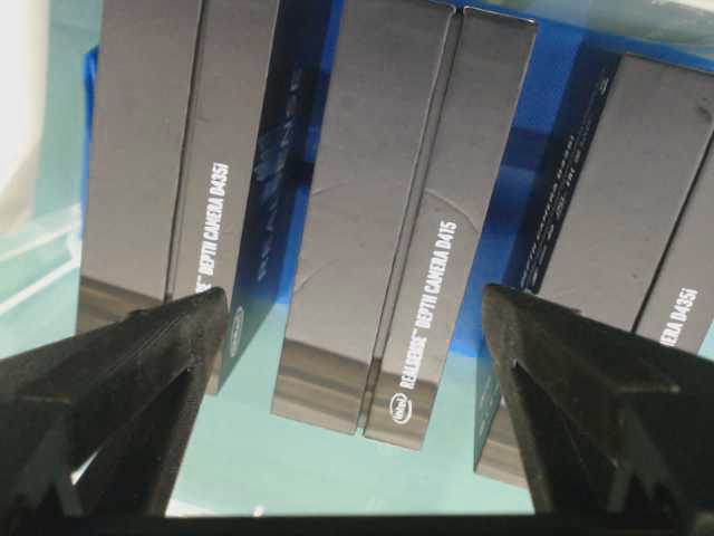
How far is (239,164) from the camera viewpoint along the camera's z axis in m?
0.226

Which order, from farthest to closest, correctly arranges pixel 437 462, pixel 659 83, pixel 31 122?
pixel 437 462 → pixel 31 122 → pixel 659 83

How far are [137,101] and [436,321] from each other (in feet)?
0.380

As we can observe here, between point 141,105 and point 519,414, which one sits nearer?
point 519,414

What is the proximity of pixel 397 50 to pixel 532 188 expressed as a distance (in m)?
0.119

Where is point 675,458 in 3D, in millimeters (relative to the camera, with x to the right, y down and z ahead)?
(36, 20, 80)

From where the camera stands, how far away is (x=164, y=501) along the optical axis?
12.7 cm

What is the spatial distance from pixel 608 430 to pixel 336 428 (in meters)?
0.162

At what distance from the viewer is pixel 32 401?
0.089 metres

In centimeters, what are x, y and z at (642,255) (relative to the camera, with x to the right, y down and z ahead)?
(8.5, -0.7, 21.2)

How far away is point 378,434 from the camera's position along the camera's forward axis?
9.80 inches

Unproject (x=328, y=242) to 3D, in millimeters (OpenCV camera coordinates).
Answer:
(-8, -11, 229)

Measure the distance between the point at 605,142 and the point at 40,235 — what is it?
0.840 feet

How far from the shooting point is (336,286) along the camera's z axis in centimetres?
23.3

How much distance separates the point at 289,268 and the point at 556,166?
132 millimetres

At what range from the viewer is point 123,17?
21.6 centimetres

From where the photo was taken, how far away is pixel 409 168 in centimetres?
21.5

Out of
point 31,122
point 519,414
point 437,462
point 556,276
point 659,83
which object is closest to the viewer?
point 519,414

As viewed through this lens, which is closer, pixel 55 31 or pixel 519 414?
pixel 519 414

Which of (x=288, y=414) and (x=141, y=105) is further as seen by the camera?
(x=288, y=414)

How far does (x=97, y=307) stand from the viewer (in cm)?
25.3

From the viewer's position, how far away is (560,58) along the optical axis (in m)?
0.280

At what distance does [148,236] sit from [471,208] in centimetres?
10.6
